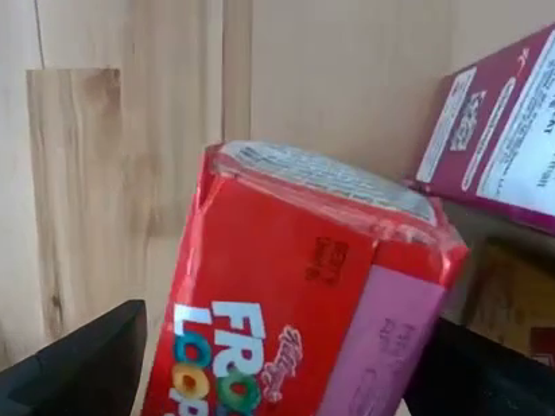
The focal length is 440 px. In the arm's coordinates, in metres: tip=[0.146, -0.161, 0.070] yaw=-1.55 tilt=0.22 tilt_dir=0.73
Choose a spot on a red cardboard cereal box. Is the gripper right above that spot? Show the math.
Red cardboard cereal box: at (323, 253)
Spot straight below the gripper: (272, 321)
Offset right in the image ≈ 0.011 m
Offset up in the image ≈ 0.025 m
Image right, in the arm's axes = (cos(yaw), sin(yaw)) = (cos(-1.55), sin(-1.55)) = (0.021, -1.000)
Image up, in the arm's axes = (-sin(yaw), cos(yaw)) = (1.000, 0.021)
Move = offset right × image right + offset up × image up = 0.011 × (0.021, -1.000) + 0.025 × (1.000, 0.021) = (0.025, -0.010) m
Goal = tip + move = (0.146, -0.161) + (0.025, -0.010) = (0.171, -0.171) m
Distance to move = √(0.025² + (-0.010)²) = 0.027 m
Lined up (within 0.02 m)? 0.027 ≥ 0.02, so no
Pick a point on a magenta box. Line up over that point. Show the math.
Magenta box: at (542, 92)
Spot straight below the gripper: (272, 321)
Offset right in the image ≈ 0.059 m
Offset up in the image ≈ 0.054 m
Image right, in the arm's axes = (cos(yaw), sin(yaw)) = (cos(-1.55), sin(-1.55)) = (0.021, -1.000)
Image up, in the arm's axes = (-sin(yaw), cos(yaw)) = (1.000, 0.021)
Move = offset right × image right + offset up × image up = 0.059 × (0.021, -1.000) + 0.054 × (1.000, 0.021) = (0.055, -0.058) m
Goal = tip + move = (0.146, -0.161) + (0.055, -0.058) = (0.201, -0.219) m
Distance to move = √(0.055² + (-0.058)²) = 0.080 m
Lined up before the move (within 0.02 m)? 0.080 ≥ 0.02, so no
